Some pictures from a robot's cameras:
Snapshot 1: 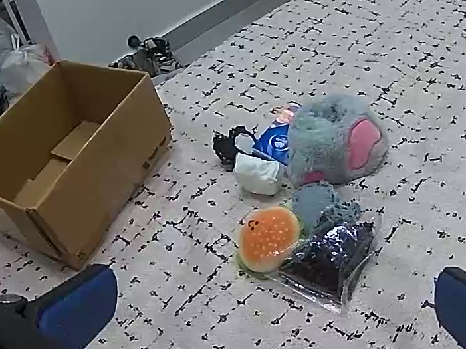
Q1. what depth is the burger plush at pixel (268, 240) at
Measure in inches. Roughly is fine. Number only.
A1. 16

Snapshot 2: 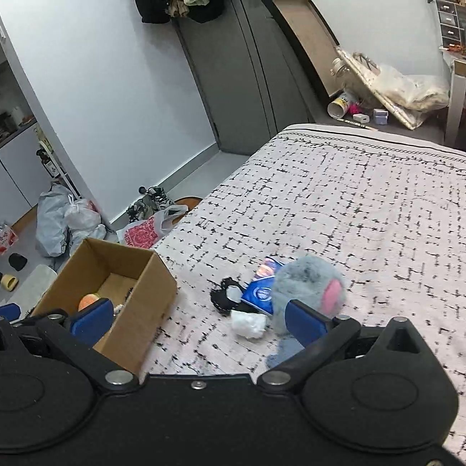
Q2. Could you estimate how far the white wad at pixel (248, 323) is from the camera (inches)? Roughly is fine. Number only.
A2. 12

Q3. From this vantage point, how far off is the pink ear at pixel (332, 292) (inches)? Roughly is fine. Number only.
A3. 11

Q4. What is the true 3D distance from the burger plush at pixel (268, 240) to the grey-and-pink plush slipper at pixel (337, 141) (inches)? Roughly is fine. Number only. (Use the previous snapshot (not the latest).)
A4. 4

